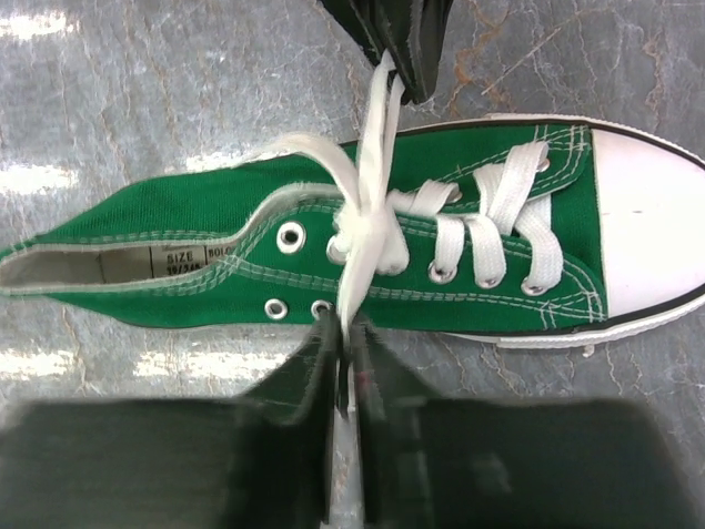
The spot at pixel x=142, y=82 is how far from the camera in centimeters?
Depth: 21 cm.

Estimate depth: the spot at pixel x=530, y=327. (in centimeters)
About 16 cm from the camera.

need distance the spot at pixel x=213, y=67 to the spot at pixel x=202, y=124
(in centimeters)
Roughly 3 cm in a straight line.

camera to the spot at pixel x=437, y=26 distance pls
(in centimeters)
The depth is 15 cm.

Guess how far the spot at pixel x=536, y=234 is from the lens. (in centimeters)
Depth: 14 cm.

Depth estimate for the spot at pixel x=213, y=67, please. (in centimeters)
It's 21 cm away.

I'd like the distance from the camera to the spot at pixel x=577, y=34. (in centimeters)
Roughly 20 cm from the viewpoint.

